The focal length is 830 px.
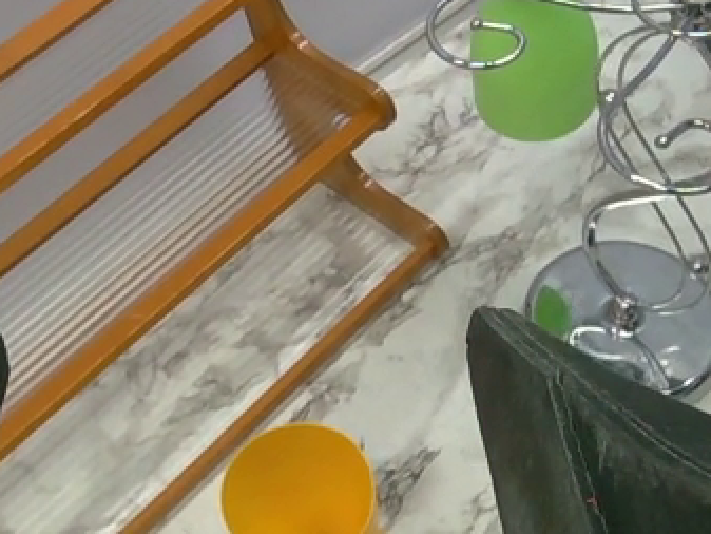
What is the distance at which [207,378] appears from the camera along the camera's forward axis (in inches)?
27.05

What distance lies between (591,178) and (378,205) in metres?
0.189

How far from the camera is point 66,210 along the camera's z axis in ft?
1.961

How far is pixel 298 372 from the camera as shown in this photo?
0.652 m

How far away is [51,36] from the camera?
0.505m

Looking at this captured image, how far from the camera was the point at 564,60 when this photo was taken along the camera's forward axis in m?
0.499

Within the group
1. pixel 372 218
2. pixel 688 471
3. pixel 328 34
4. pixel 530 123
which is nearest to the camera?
pixel 688 471

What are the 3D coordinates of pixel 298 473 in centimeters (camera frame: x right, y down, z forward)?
(-3.5, 12.5, 50.8)

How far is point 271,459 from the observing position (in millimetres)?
489

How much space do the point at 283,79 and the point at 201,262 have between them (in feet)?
0.668

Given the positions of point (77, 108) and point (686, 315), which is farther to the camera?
point (686, 315)

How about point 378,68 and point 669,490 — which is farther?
point 378,68

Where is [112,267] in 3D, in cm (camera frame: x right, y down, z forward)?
(-21.9, 0.0, 73.0)

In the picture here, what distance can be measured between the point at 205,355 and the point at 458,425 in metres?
0.217

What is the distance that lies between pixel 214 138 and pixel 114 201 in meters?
0.106

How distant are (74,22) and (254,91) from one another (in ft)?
0.744

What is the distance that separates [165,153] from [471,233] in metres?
0.278

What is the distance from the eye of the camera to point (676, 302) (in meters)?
0.644

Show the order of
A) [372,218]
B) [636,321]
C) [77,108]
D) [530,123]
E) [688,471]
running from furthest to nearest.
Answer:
1. [372,218]
2. [636,321]
3. [530,123]
4. [77,108]
5. [688,471]

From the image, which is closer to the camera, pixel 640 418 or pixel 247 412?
pixel 640 418

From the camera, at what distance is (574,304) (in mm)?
657

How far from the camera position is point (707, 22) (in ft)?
1.307

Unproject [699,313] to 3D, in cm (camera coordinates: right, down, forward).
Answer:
(25.3, 3.4, 64.0)
